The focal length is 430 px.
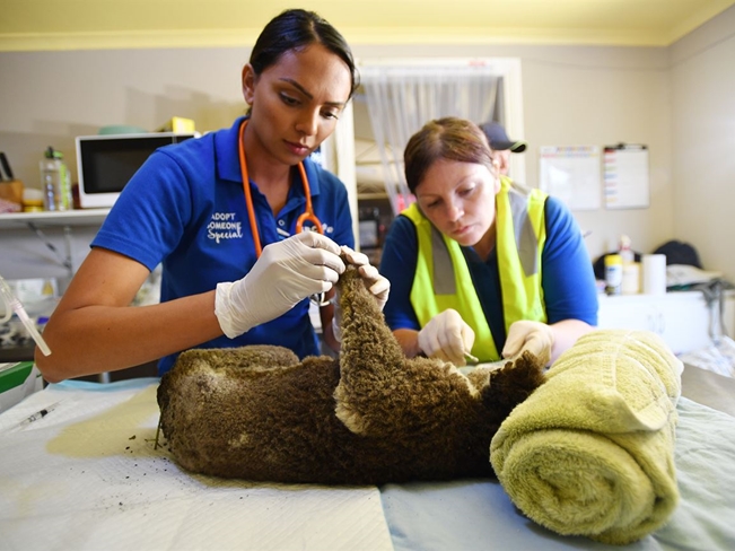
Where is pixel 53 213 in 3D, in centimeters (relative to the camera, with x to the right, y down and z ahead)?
(-162, -32, 225)

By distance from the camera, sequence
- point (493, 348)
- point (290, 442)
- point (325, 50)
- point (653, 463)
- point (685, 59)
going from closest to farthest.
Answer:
point (653, 463) → point (290, 442) → point (325, 50) → point (493, 348) → point (685, 59)

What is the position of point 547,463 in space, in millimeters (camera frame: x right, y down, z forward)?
(181, 190, 433)

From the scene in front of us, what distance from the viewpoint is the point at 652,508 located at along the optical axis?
0.41 metres

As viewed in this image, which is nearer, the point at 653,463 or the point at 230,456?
the point at 653,463

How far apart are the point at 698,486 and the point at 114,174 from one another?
2.61m

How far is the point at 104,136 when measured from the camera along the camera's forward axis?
2.29 m

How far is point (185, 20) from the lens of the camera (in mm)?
2470

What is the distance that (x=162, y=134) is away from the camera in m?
2.22

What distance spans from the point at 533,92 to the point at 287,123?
8.30 feet

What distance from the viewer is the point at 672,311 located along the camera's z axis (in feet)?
8.21

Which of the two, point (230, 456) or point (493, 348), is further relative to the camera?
point (493, 348)

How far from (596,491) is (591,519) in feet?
0.12

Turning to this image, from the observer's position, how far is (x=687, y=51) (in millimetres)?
2749

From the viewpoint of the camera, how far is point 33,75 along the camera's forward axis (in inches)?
101

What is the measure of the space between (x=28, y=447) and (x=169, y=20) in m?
2.52

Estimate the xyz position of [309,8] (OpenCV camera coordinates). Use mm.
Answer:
(-319, -1484, 2401)

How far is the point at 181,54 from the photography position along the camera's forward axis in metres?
2.63

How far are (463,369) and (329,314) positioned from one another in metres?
0.39

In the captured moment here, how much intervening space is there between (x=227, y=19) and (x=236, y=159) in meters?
2.02

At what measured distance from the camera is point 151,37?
2.59 meters

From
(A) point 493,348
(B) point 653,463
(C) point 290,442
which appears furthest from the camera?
(A) point 493,348

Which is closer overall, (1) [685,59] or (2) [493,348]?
(2) [493,348]
